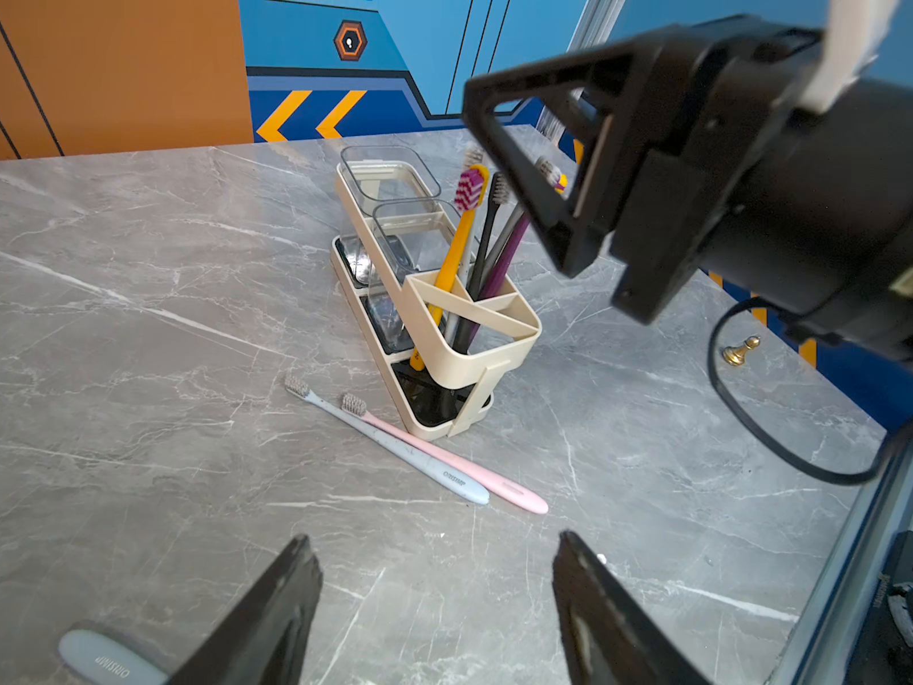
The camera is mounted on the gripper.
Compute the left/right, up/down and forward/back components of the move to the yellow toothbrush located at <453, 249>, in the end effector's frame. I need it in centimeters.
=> It's 1 centimetre right, 2 centimetres up and 19 centimetres forward in the gripper's frame.
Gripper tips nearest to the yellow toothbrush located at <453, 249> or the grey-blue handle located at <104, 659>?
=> The yellow toothbrush, it's closer.
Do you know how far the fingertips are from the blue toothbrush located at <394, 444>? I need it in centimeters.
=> The gap is 21 centimetres.
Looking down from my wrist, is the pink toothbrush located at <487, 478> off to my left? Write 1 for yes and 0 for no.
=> 0
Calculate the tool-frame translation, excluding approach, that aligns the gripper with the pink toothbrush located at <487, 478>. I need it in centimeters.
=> Aligning the claw with the pink toothbrush located at <487, 478> in gripper coordinates takes 4 centimetres right and 15 centimetres down.
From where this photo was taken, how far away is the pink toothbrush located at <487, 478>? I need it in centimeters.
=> That's 31 centimetres.
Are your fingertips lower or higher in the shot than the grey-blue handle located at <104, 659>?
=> In the shot, the fingertips appear higher than the grey-blue handle located at <104, 659>.
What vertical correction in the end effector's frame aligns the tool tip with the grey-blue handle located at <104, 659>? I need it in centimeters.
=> For the arm to point straight at the grey-blue handle located at <104, 659>, its up/down shift in the gripper frame is 15 centimetres down.
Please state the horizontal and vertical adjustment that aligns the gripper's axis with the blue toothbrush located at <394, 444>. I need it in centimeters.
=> Aligning the claw with the blue toothbrush located at <394, 444> in the gripper's own frame takes 3 centimetres left and 12 centimetres down.
